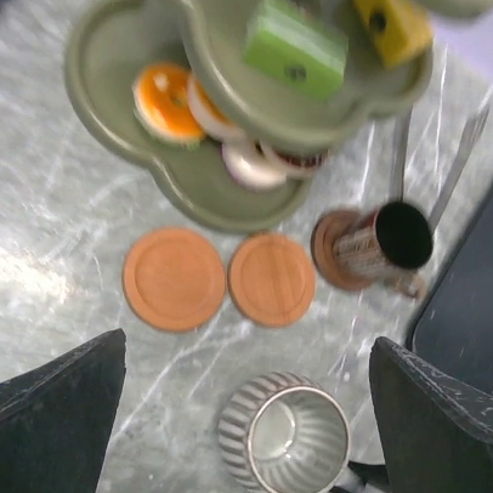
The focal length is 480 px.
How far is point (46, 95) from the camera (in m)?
0.39
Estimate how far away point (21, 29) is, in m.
0.38
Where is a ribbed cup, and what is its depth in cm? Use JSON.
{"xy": [284, 436], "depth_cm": 43.8}
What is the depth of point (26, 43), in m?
0.38
